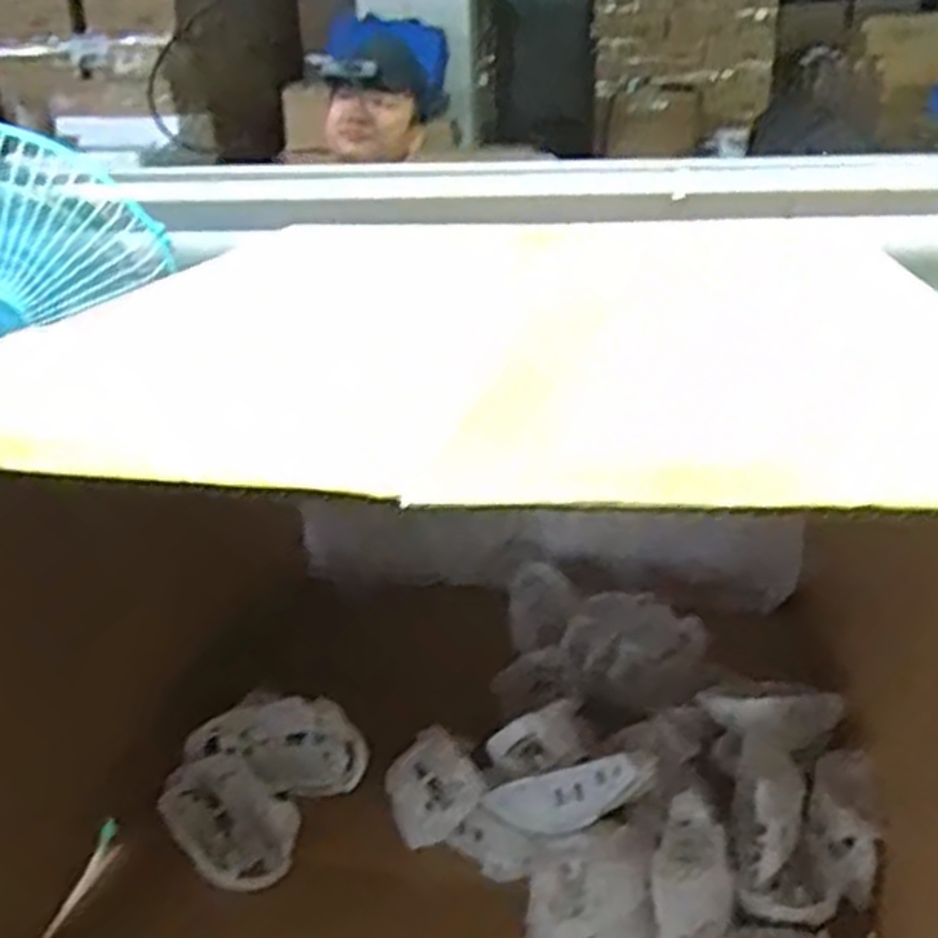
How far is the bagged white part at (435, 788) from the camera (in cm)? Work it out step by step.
Edge pixels: (470, 748), (397, 828)
Actual size ≈ 7.2 cm
Size in the image = sqrt((470 - 397)^2 + (828 - 748)^2) = 108 px
Focal length ≈ 970 px
Depth = focal length * actual size / size in the image = 970 * 7.2 / 108 = 64.7 cm
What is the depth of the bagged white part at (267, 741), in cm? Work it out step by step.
Edge pixels: (187, 736), (369, 759)
Actual size ≈ 13.0 cm
Size in the image = sqrt((369 - 187)^2 + (759 - 736)^2) = 183 px
Depth = focal length * actual size / size in the image = 970 * 13.0 / 183 = 68.9 cm
